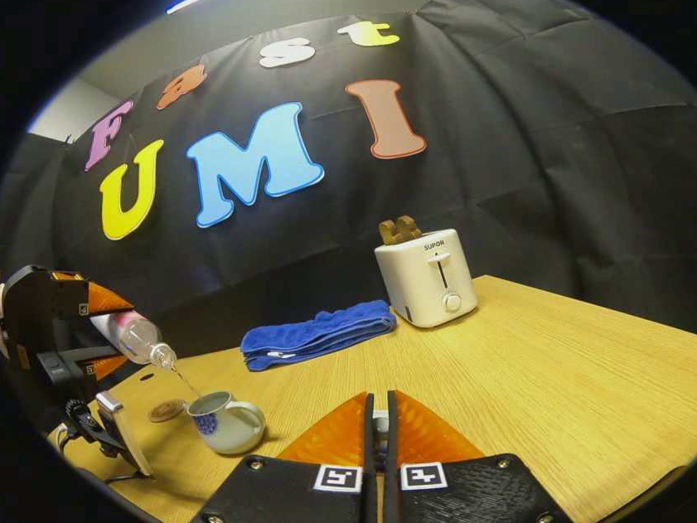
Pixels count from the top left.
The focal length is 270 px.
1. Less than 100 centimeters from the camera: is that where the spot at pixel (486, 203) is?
yes
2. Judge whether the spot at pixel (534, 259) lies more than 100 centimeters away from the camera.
no
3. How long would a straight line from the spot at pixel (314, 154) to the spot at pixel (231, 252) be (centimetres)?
My estimate is 36.9 centimeters.
